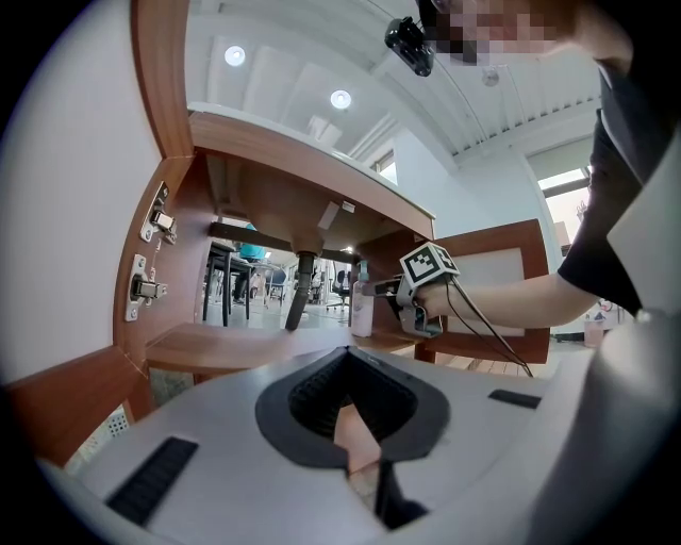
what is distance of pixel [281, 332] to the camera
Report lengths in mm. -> 361 millimetres.
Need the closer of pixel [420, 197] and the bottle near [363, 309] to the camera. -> The bottle near [363, 309].
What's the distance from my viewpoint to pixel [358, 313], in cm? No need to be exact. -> 39 centimetres.
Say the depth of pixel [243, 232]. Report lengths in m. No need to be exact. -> 0.47 metres.
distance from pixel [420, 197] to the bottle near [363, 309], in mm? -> 2988 millimetres.
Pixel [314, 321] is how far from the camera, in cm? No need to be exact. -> 145 centimetres.
